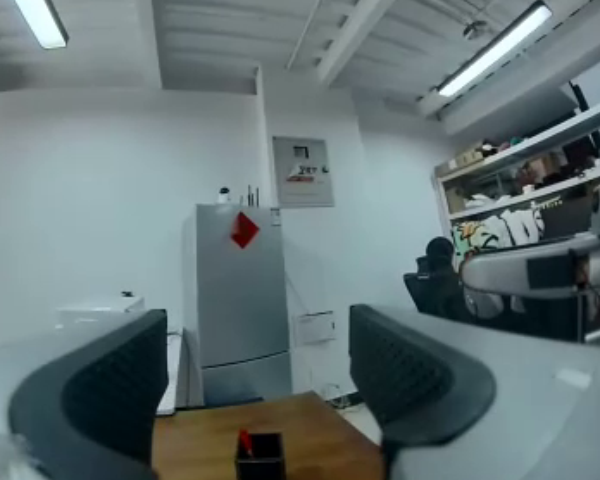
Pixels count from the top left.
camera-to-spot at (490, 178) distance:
2.66m
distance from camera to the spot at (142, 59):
1.52m
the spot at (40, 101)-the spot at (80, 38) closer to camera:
The spot at (80, 38)
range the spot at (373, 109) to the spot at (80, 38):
2.85m
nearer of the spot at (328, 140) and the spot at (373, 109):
The spot at (328, 140)
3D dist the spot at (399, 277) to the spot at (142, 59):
2.96m
